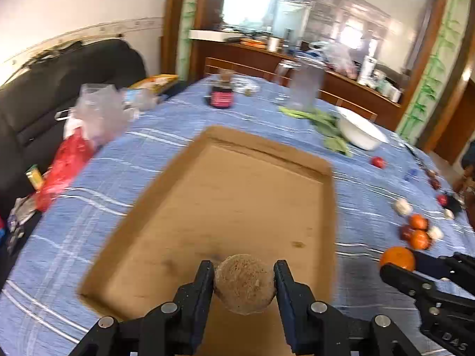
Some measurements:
Give me the width of the round brown fruit at (245, 286), please. Give it in cm. Use a full sentence. The real width of the round brown fruit at (245, 286) is roughly 3 cm.
The round brown fruit at (245, 286) or the shallow cardboard tray at (231, 191), which one's closer? Use a full sentence. Of the shallow cardboard tray at (231, 191) and the round brown fruit at (245, 286), the lower depth value goes to the round brown fruit.
How far does the orange at (398, 258) lie from the point of view of this shot in cm? Use a full sentence. From the look of it, the orange at (398, 258) is 15 cm from the camera.
How far apart are the shallow cardboard tray at (231, 191) and the round brown fruit at (245, 286) in real space, point to point in cm? Use a full sentence. distance from the shallow cardboard tray at (231, 191) to the round brown fruit at (245, 286) is roughly 19 cm
